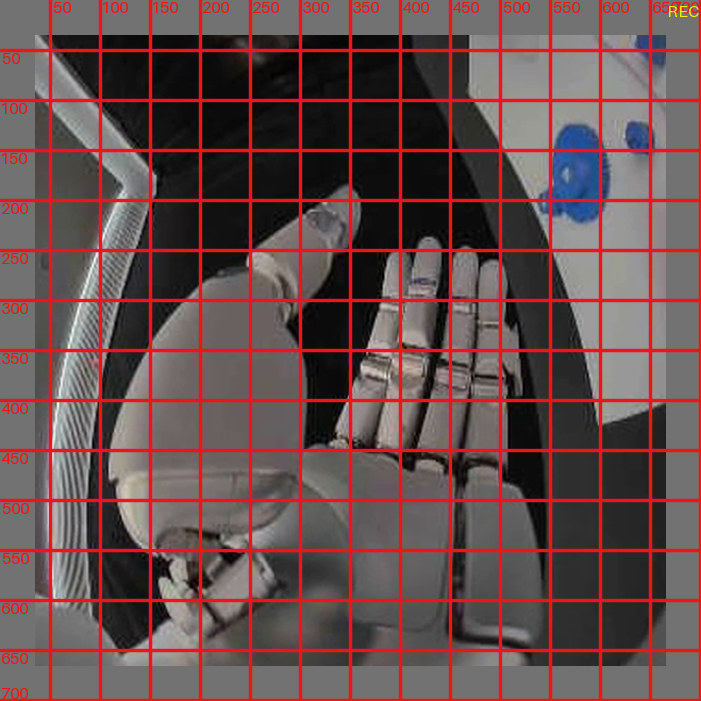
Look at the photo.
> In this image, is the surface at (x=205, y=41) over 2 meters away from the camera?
no
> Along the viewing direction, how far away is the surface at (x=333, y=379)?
0.700 meters
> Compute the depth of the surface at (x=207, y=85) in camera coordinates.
0.937 meters
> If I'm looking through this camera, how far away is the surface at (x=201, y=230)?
1.021 meters
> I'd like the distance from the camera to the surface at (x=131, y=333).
1.080 meters
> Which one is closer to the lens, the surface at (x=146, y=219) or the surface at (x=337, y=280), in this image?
the surface at (x=337, y=280)
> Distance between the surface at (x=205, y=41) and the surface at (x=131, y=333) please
1.375 meters
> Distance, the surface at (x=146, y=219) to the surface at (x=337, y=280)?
1.597 meters
